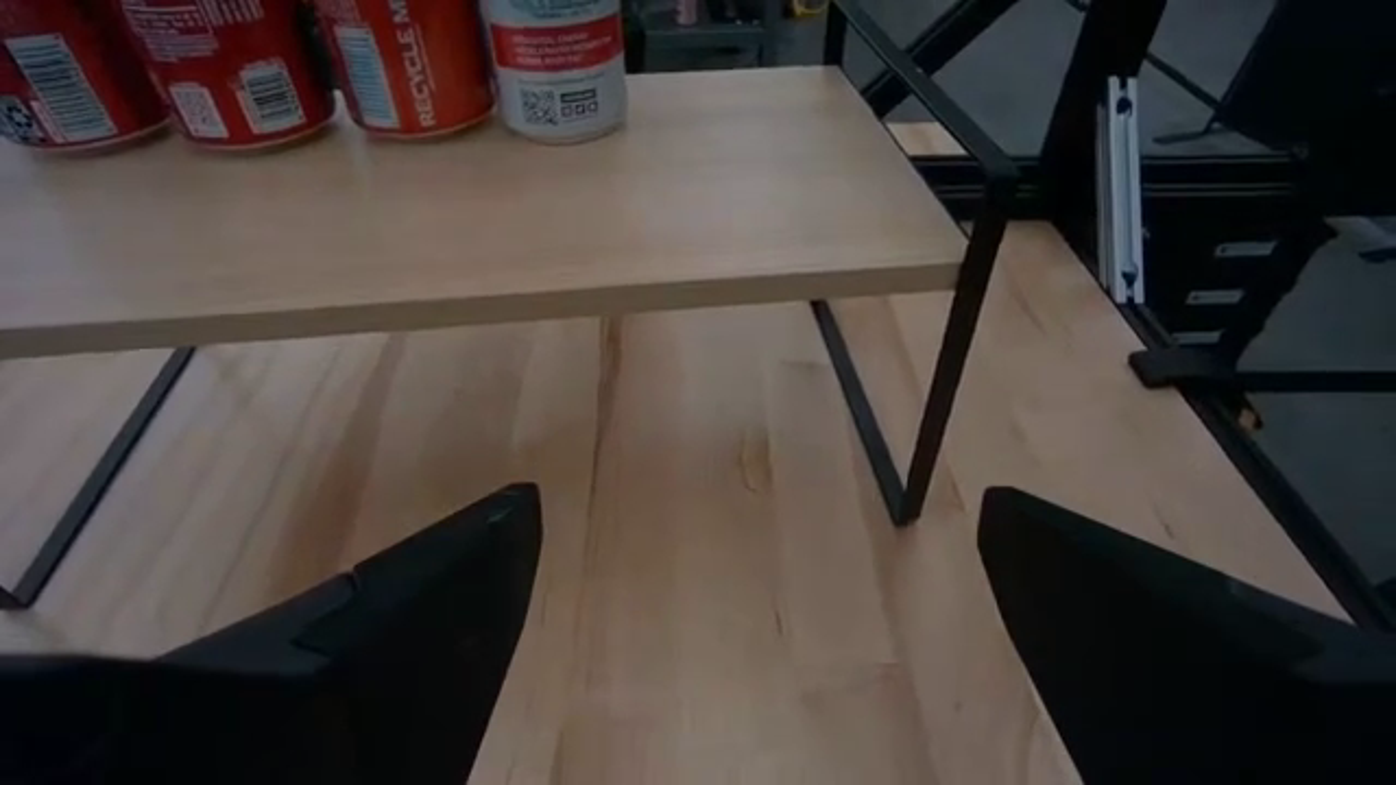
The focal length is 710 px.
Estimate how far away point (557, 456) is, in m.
0.370
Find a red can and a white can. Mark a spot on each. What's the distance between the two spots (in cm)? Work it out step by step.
Red can: at (225, 51), depth ≈ 27.1 cm
White can: at (555, 35), depth ≈ 28.1 cm
Offset in the image plane ≈ 12.6 cm
Depth offset = 28.1 − 27.1 = 1.0 cm
Total distance = √(offset in the image plane² + depth offset²) = √(12.6² + 1.0²) = 12.6 cm
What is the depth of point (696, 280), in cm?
23.6
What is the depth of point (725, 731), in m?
0.267
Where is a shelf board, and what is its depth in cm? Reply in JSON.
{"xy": [749, 199], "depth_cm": 27.5}
